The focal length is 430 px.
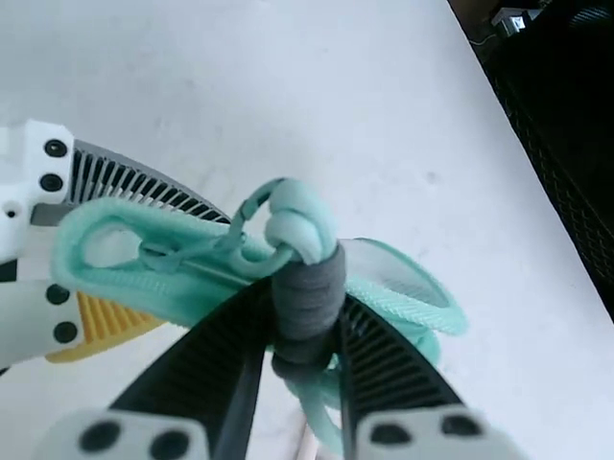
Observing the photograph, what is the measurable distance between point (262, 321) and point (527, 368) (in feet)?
1.049

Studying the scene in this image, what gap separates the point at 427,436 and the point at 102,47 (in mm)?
298

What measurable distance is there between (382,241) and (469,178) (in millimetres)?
99

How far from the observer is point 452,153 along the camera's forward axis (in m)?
0.356

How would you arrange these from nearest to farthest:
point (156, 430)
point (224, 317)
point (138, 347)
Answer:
point (156, 430), point (224, 317), point (138, 347)

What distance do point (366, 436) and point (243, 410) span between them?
3.5cm

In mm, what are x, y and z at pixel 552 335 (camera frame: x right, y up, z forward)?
(201, -90, 370)

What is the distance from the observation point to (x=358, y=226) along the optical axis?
1.057 ft

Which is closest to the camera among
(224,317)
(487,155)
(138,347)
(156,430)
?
(156,430)

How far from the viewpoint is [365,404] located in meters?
0.086

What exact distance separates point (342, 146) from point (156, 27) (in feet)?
0.493

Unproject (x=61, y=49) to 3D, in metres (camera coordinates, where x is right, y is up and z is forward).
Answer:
(-0.158, 0.113, 0.269)

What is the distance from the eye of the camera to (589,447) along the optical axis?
0.375 meters

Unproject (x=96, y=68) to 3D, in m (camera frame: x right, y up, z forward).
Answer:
(-0.139, 0.103, 0.275)

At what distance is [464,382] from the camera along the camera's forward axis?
1.118 feet

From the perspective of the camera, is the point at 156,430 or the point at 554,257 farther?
the point at 554,257

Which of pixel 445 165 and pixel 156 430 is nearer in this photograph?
pixel 156 430

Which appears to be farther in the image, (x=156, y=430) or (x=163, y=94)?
(x=163, y=94)

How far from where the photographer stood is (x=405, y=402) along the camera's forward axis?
86 mm

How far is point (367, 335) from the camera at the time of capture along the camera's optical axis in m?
0.108

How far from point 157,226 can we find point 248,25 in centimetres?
23.5

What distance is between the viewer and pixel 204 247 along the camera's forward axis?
0.127 meters

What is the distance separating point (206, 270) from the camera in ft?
0.426
